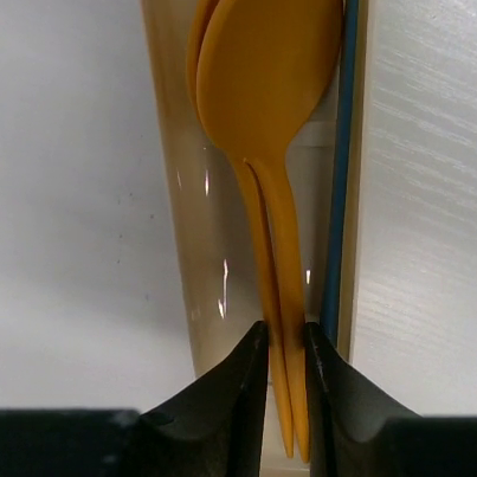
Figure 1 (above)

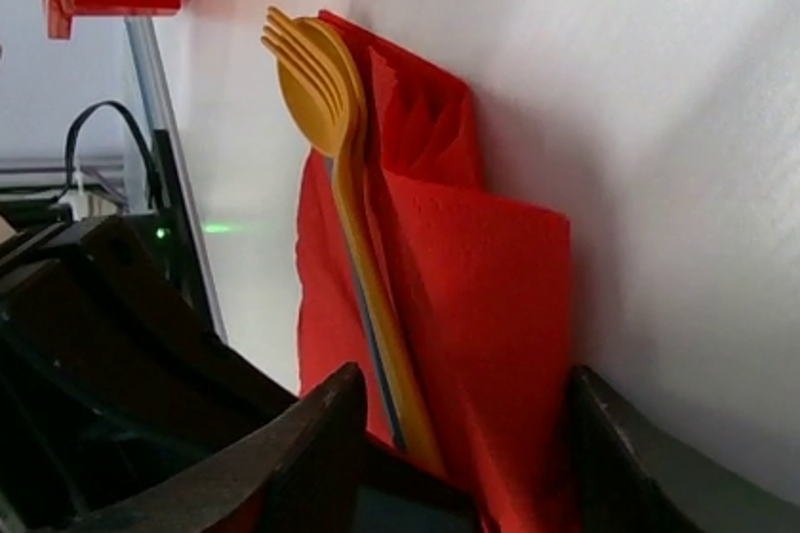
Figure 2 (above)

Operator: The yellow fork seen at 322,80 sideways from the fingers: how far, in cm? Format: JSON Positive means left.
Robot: {"left_cm": 4.8}
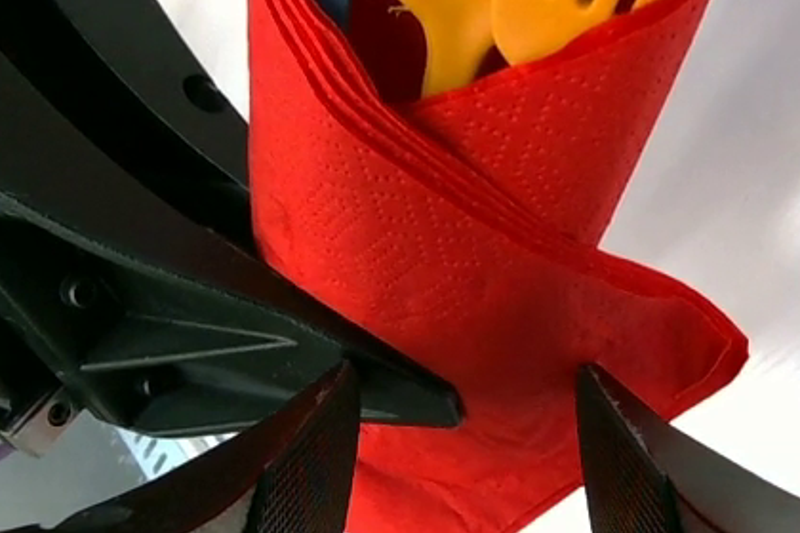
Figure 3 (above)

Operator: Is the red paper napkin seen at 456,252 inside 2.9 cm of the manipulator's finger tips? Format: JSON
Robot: {"answer": false}
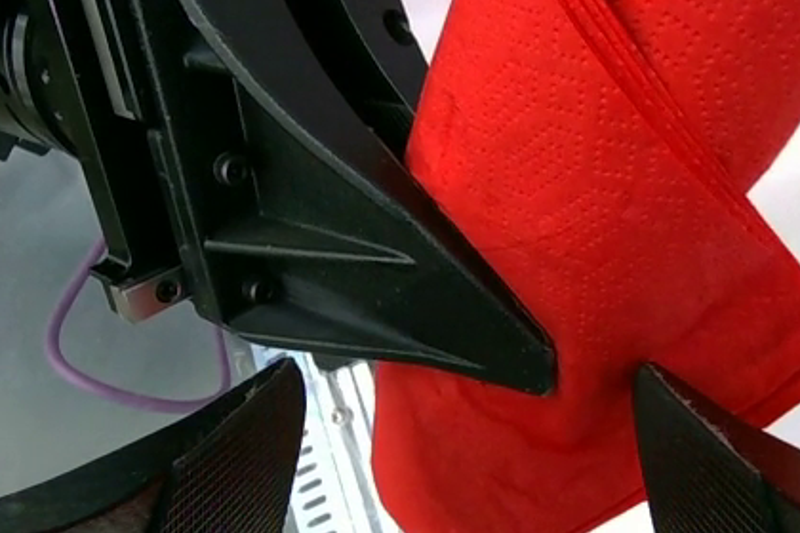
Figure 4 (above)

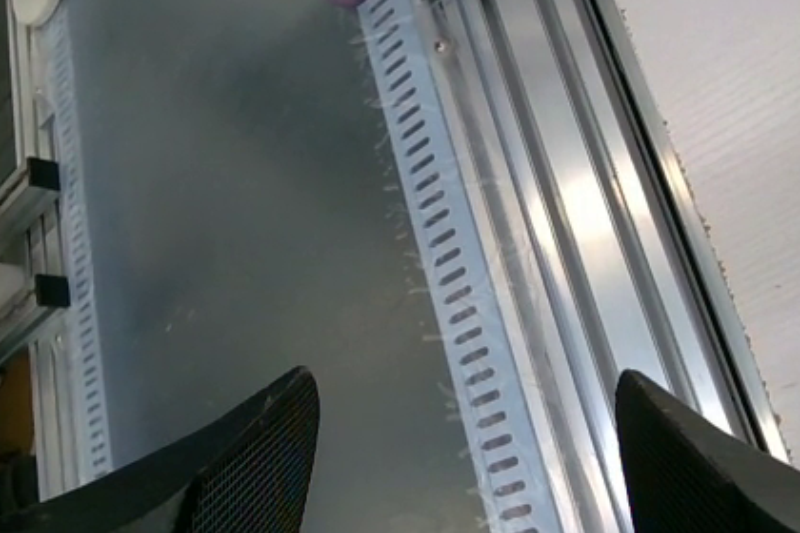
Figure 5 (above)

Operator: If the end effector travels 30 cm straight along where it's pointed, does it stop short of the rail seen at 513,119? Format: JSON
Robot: {"answer": false}
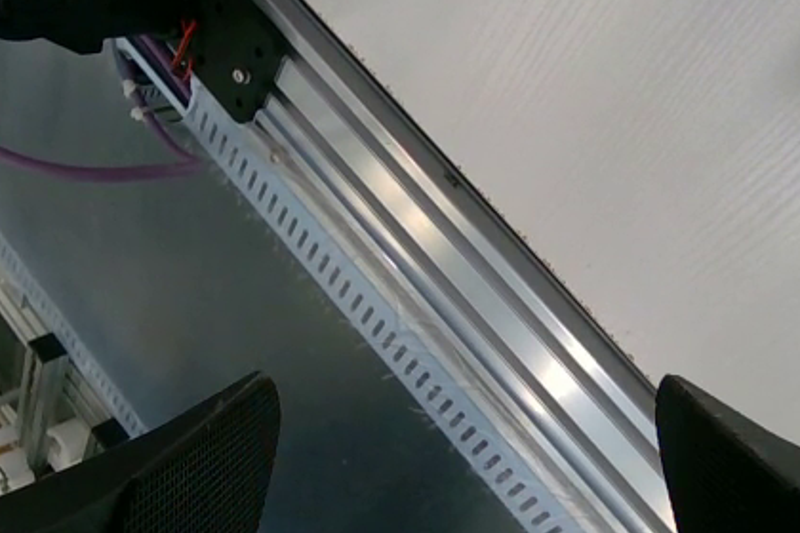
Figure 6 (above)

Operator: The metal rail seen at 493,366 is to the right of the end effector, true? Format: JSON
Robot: {"answer": true}
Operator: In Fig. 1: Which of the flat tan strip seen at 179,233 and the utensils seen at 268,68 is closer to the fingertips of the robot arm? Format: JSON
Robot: {"answer": "flat tan strip"}
